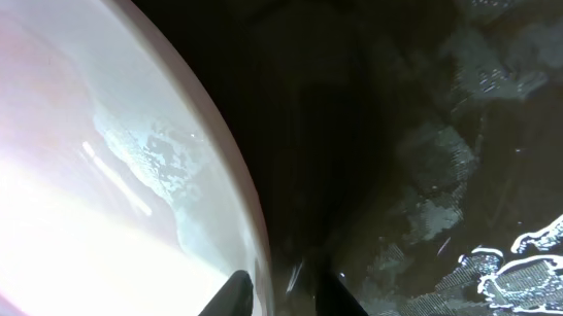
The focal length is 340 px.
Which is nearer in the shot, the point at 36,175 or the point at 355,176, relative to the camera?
the point at 355,176

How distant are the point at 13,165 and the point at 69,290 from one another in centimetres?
5.6

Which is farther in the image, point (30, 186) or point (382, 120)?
point (30, 186)

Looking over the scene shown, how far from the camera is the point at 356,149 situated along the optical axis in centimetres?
7.7

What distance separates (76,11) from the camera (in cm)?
8.5

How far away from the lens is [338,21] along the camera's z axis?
0.068m

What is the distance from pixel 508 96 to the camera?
0.064m

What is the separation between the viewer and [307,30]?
0.230 ft

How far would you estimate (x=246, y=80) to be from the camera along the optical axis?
0.079 meters

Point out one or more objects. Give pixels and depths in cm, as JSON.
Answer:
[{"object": "plate", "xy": [78, 187], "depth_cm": 11.1}]

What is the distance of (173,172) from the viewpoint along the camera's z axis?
3.81 inches

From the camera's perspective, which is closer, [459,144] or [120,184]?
[459,144]

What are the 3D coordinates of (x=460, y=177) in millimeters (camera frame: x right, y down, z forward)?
(39, 4, 73)

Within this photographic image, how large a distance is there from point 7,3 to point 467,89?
0.380ft

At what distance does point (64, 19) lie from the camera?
0.087 m

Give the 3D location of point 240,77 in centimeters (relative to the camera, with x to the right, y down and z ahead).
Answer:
(-0.9, -1.9, 7.9)

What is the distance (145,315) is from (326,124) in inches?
4.18

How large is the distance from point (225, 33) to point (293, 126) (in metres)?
0.026
